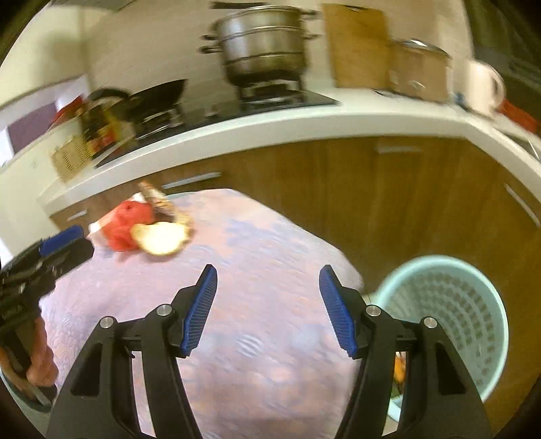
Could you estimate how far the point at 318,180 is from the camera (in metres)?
0.476

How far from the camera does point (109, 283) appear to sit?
26.2 centimetres

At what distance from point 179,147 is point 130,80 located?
2.621ft

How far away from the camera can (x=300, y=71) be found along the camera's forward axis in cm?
50.4

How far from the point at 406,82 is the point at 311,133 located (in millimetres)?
538

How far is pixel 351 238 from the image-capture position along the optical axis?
607mm

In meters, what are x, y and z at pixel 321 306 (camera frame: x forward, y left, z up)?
(0.202, -0.055, -0.091)

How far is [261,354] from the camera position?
0.571ft

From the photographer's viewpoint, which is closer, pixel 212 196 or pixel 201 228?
pixel 201 228

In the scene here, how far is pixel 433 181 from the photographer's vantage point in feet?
1.550

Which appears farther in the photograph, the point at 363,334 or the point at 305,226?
the point at 305,226

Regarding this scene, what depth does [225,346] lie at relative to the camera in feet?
0.605

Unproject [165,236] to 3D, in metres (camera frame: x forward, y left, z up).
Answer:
(0.297, 0.163, -0.026)

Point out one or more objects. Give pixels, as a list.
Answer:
- light blue basket [449, 304]

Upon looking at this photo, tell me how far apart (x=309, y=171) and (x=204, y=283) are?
1.334 feet

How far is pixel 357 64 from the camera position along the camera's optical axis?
0.679 meters

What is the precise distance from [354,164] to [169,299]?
45.7 centimetres

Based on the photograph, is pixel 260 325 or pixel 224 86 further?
pixel 224 86
